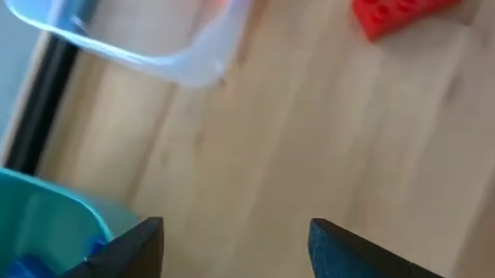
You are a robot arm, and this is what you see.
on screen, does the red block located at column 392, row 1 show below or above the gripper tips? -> In the image, the red block located at column 392, row 1 is above the gripper tips.
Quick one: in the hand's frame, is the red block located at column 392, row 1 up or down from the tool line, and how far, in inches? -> You'd move 3.3in up.
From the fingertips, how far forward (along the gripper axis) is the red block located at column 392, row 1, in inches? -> Something like 5.8in.
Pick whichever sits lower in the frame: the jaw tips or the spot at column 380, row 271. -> In the frame, the spot at column 380, row 271 appears lower than the jaw tips.
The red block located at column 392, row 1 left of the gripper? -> No.
